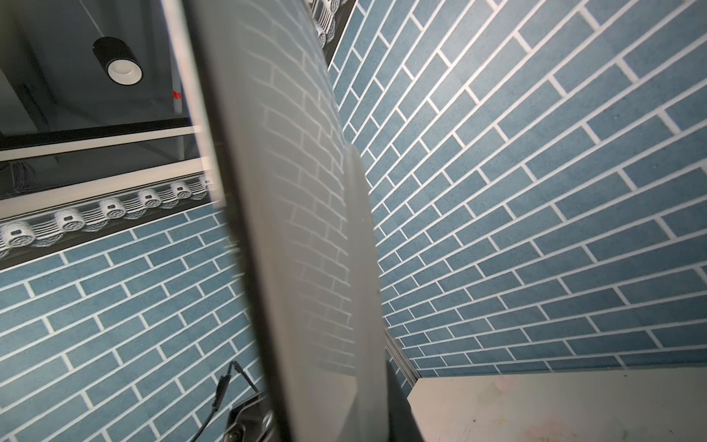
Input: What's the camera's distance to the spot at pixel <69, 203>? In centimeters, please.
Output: Roughly 60.9 centimeters.
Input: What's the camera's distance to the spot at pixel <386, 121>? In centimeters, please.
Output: Roughly 58.8 centimeters.
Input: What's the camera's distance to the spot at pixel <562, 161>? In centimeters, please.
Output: Roughly 40.9 centimeters.
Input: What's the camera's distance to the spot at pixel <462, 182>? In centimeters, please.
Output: Roughly 52.9 centimeters.
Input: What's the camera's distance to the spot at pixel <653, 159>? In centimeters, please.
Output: Roughly 34.4 centimeters.
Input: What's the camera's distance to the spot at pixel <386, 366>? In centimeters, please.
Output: Roughly 8.0 centimeters.
